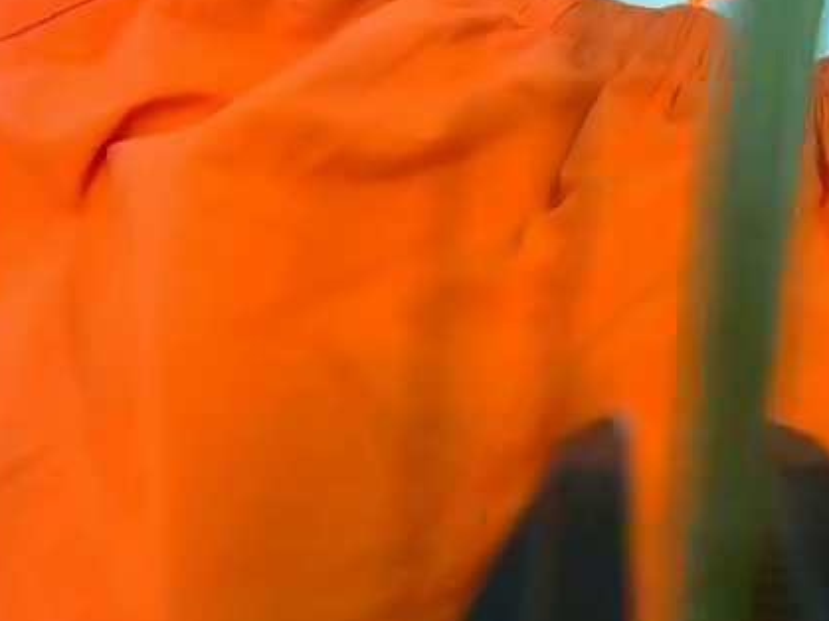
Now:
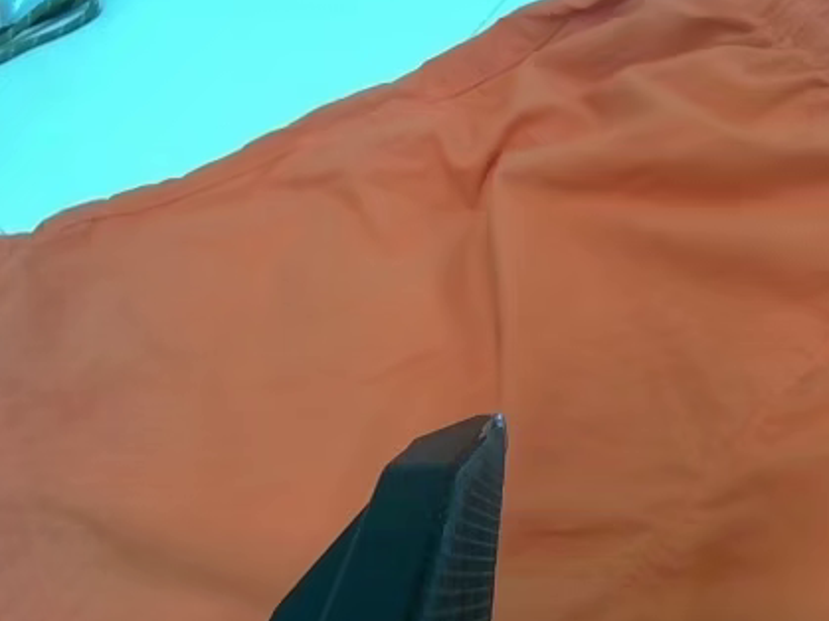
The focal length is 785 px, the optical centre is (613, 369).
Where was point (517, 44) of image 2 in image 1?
out of view
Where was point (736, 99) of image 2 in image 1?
[416, 33]
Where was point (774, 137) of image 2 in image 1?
[467, 82]
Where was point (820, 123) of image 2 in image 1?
[519, 60]
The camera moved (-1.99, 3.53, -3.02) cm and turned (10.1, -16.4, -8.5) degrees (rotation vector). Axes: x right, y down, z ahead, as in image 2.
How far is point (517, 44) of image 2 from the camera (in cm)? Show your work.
In image 1: out of view, so can't triangulate
Depth by eye ≈ 29.1 cm
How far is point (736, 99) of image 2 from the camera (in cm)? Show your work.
In image 1: (416, 33)
Lens distortion: small
Without the rotation = (416, 33) rotated by (-10.1, 16.4, 8.5) degrees = (687, 185)
Disparity in y = 185 - 99 = 86 px
Pixels from centre = 185 - 369 = -184 px
Depth = (focal length * move down - pixels from centre * move ahead) / disparity = (785 * 3.53 - (-184) * (-3.02)) / 86 = (2771.05 - 555.68) / 86 = 2215.37 / 86 = 25.8 cm
